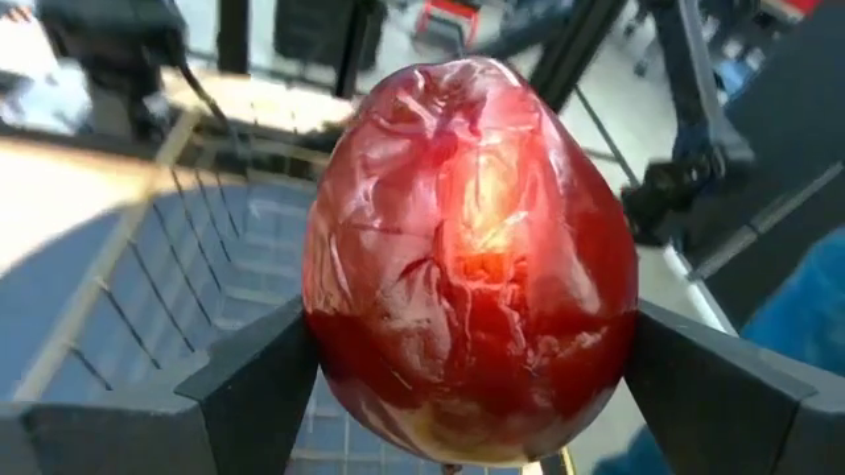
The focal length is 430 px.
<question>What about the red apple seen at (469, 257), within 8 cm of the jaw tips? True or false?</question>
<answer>true</answer>
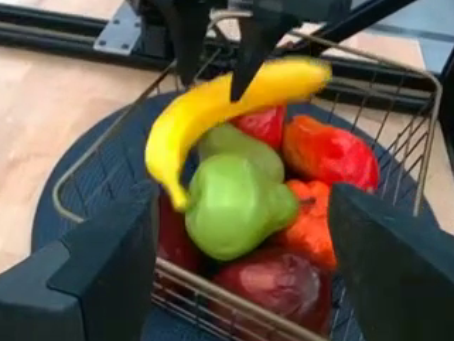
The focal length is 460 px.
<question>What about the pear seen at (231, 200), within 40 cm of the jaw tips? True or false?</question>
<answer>true</answer>
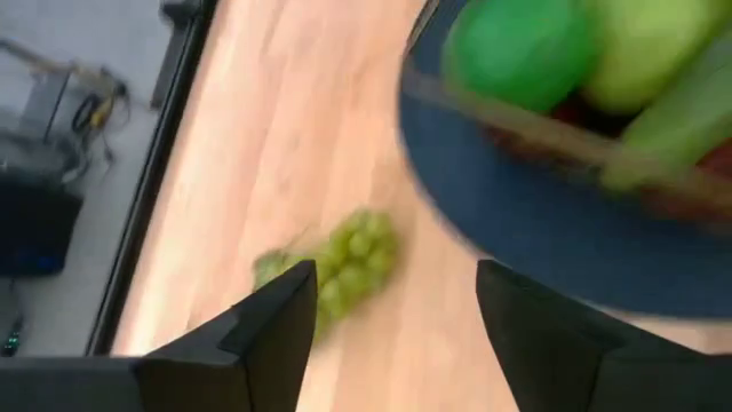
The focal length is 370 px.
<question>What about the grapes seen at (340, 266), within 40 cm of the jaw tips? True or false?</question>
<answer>true</answer>
